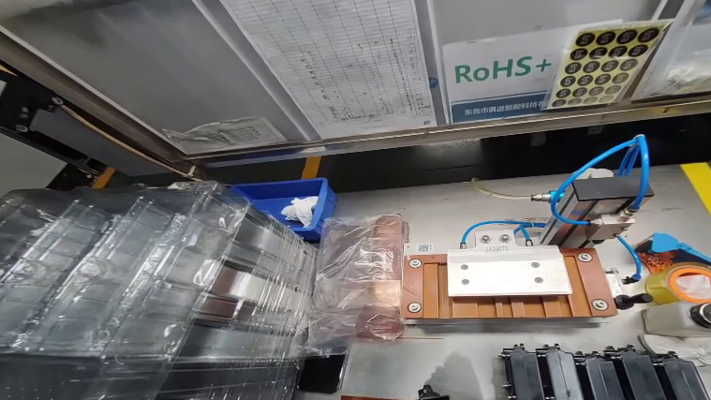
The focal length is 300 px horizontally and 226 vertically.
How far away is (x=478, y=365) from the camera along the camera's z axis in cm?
38.6

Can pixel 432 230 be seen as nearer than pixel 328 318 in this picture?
No

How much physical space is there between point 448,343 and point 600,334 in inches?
9.89

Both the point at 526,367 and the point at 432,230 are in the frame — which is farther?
the point at 432,230

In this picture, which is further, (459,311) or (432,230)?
(432,230)

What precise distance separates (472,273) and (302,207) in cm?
39.5

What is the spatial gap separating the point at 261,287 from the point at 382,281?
194 millimetres

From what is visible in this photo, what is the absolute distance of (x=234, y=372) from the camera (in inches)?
14.63

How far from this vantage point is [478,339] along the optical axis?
0.422 m

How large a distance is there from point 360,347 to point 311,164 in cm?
163.0

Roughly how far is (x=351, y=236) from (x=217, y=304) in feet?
0.936

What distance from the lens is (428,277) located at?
0.437 m

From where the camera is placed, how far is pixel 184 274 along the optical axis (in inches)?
15.09

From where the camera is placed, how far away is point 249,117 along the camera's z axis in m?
0.582

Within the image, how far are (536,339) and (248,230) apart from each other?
0.513 m

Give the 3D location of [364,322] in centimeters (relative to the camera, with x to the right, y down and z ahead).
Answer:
(1.0, 24.2, 41.7)

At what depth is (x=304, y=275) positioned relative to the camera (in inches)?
21.79

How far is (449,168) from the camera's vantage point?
175.7cm

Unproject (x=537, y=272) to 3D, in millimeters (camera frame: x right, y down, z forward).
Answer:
(252, 131, 357)

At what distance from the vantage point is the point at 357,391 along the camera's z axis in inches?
16.75

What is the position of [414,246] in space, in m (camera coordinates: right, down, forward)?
(0.111, 0.117, 0.551)
